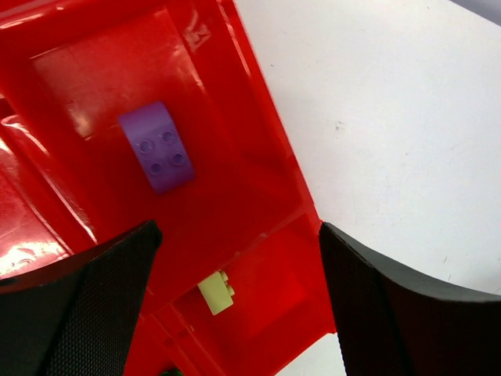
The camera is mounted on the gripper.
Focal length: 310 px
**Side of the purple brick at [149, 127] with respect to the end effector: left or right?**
left

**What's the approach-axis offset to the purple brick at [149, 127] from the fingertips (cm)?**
7.8

